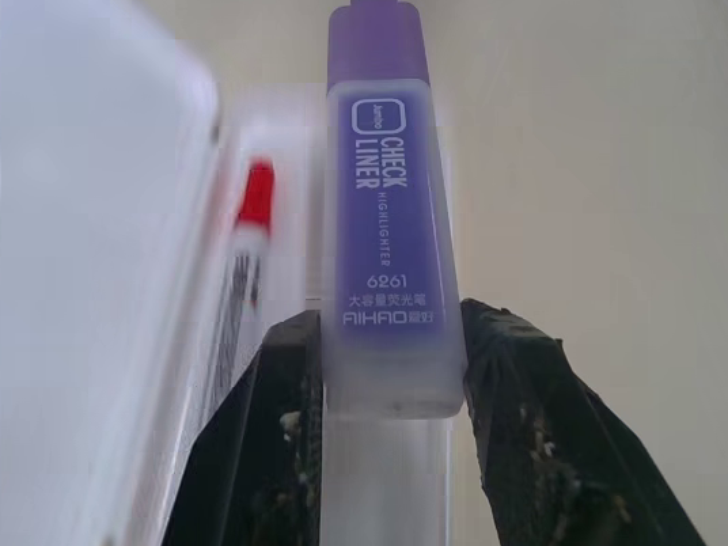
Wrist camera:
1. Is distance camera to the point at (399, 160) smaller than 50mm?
No
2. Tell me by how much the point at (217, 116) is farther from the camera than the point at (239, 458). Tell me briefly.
156mm behind.
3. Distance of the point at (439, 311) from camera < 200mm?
Yes
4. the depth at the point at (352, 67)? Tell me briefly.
Maybe 124mm.
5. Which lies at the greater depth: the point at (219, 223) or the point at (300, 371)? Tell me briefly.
The point at (219, 223) is the more distant one.
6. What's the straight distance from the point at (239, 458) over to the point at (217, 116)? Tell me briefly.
184mm
